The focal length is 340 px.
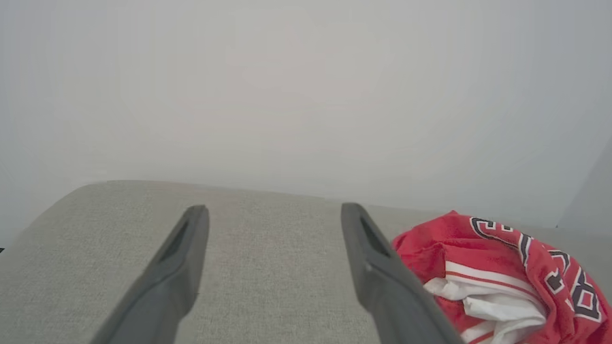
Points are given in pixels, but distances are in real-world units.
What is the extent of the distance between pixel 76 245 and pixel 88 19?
0.38 m

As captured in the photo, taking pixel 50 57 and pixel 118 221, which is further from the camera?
pixel 50 57

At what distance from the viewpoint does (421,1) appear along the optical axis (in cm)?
55.3

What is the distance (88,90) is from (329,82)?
0.43m

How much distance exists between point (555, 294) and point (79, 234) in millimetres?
460

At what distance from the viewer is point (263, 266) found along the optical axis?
35.2 centimetres

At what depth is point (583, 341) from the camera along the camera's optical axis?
0.886ft

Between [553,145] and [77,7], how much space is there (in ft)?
3.09

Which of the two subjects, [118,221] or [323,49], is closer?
[118,221]

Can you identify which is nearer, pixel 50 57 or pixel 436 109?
pixel 50 57

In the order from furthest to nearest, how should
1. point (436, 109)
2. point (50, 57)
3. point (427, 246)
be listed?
1. point (436, 109)
2. point (50, 57)
3. point (427, 246)

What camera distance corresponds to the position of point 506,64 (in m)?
0.63

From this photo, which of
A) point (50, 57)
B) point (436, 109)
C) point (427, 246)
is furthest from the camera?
point (436, 109)

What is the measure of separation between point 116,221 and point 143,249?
0.07 meters

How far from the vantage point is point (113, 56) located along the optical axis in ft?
1.75

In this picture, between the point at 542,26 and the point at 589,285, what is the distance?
20.33 inches

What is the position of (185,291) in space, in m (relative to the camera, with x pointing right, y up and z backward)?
(-0.029, -0.029, -0.079)

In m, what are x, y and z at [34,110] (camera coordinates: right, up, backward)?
(-0.501, 0.113, -0.564)

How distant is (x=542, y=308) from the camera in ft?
0.90

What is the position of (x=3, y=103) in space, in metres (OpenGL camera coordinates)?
(-0.555, 0.125, -0.552)

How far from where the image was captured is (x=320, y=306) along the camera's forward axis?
1.047ft

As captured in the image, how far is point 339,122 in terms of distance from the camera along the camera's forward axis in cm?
64.1

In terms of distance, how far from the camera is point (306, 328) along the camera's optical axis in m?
0.30
